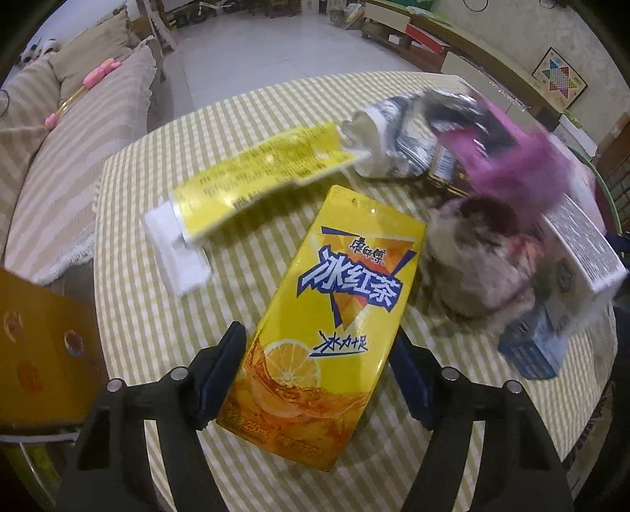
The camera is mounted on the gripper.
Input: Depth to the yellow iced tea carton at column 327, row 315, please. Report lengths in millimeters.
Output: 100 millimeters
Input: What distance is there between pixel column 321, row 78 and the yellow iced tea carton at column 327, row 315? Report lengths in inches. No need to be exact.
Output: 11 inches
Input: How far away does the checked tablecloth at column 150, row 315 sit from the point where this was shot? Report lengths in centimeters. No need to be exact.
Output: 13 centimeters
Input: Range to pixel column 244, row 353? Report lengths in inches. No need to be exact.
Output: 4 inches
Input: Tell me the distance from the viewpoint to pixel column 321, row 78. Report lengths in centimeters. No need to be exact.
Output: 22 centimeters
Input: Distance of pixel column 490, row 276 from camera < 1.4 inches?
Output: No
